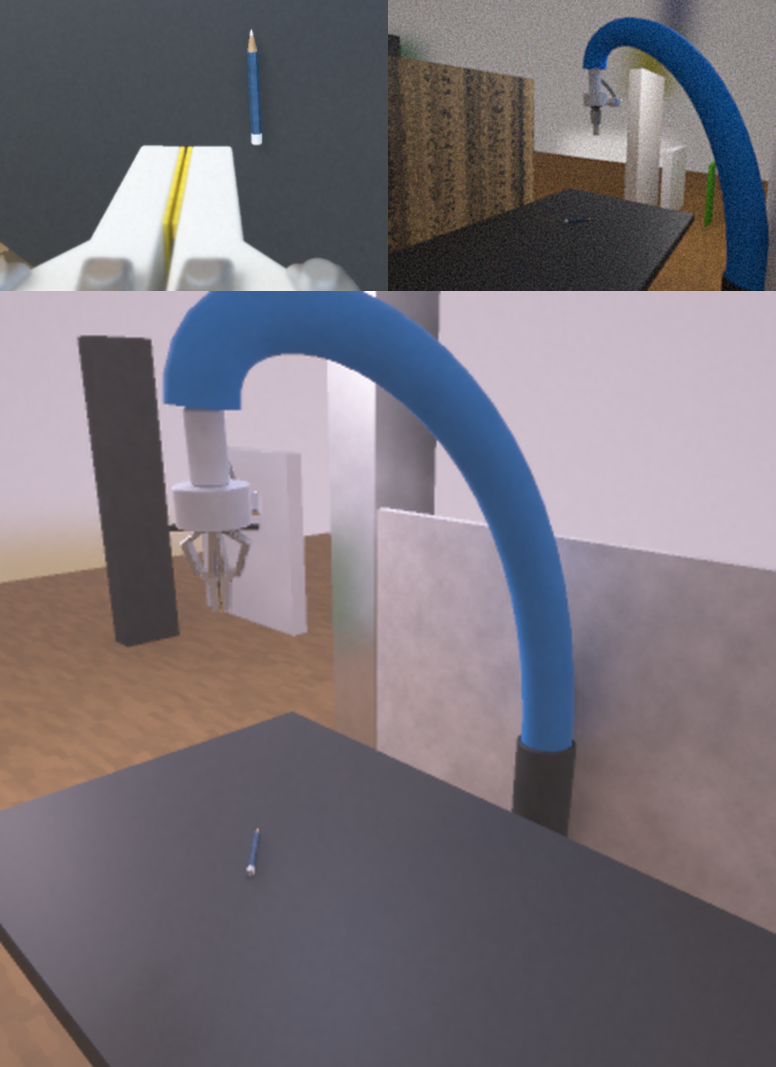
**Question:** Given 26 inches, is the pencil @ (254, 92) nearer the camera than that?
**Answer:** Yes

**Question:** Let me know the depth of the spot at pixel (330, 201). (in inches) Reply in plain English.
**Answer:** The distance between the lens and the spot at pixel (330, 201) is 17 inches.

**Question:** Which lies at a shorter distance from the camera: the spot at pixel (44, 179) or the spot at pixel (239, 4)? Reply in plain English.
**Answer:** When the spot at pixel (44, 179) and the spot at pixel (239, 4) are compared by distance to the camera, the closer is the spot at pixel (239, 4).

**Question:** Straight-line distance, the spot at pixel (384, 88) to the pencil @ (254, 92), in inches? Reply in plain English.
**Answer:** A string stretched from the spot at pixel (384, 88) to the pencil @ (254, 92) would measure 4 inches.

